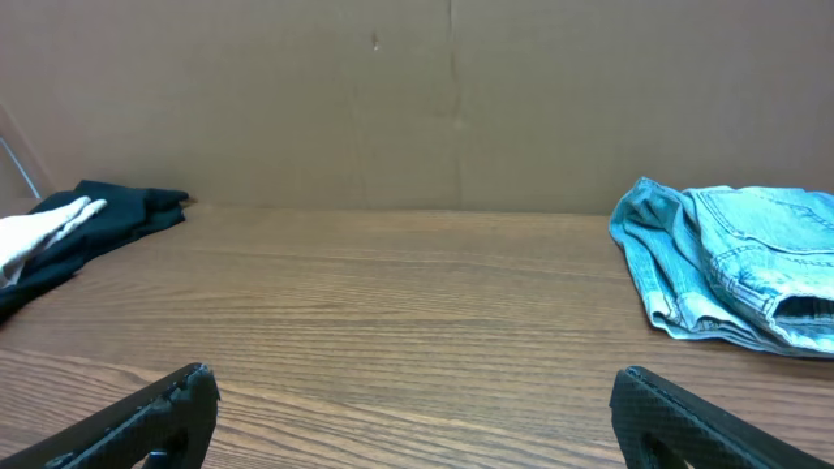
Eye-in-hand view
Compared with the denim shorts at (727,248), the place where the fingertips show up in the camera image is lower.
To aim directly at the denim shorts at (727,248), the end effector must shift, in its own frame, down.
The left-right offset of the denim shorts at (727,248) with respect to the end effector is 11.1 in right.
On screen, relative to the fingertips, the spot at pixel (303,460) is lower.
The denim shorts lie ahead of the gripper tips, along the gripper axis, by 10.6 in.
